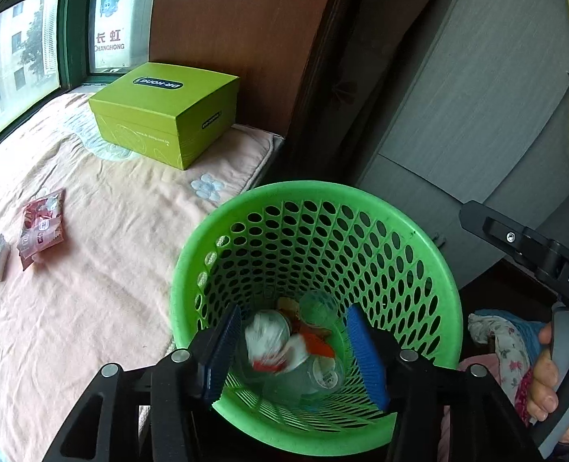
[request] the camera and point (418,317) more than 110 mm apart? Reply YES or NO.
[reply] YES
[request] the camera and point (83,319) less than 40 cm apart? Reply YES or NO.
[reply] YES
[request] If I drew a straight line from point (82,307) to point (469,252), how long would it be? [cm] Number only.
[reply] 103.6
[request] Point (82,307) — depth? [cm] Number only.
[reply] 17.6
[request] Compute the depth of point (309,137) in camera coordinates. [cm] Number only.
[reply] 73.8
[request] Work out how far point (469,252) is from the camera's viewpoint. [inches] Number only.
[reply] 28.9
